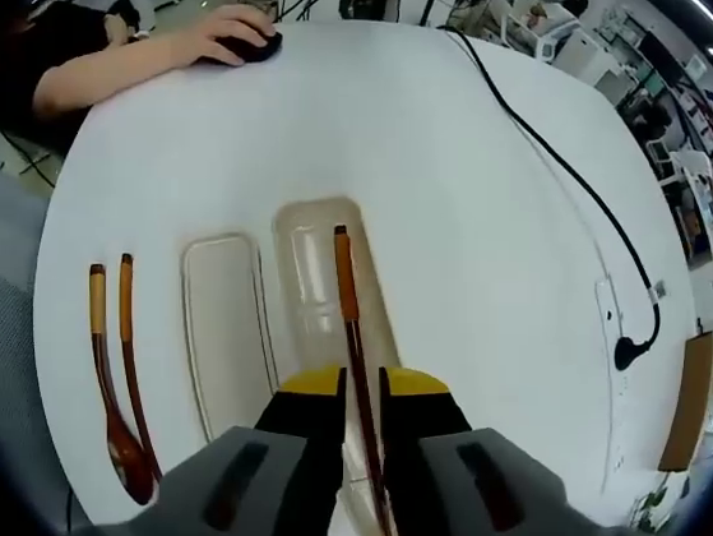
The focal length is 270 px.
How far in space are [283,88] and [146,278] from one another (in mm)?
208

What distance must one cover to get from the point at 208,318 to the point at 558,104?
1.799 ft

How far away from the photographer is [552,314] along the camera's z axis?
0.179 meters

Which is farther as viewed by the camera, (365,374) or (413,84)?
(413,84)

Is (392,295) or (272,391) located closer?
(272,391)

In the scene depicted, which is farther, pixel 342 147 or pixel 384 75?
pixel 384 75

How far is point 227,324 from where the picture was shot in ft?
0.487

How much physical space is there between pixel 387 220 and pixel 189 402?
7.13 inches

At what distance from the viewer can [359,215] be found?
0.181 metres

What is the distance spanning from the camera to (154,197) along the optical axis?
16.5 cm

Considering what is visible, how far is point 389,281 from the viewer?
170 mm

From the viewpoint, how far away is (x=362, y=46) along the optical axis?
25.3 centimetres

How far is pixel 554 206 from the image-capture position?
0.702ft

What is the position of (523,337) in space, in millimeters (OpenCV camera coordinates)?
(125, 55, 171)

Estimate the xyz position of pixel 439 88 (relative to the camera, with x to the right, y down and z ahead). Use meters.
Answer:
(0.093, -0.197, 0.241)

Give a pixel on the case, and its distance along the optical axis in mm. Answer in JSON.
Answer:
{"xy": [318, 275], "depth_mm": 164}

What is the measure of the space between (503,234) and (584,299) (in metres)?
0.117

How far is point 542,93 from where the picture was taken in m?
0.293
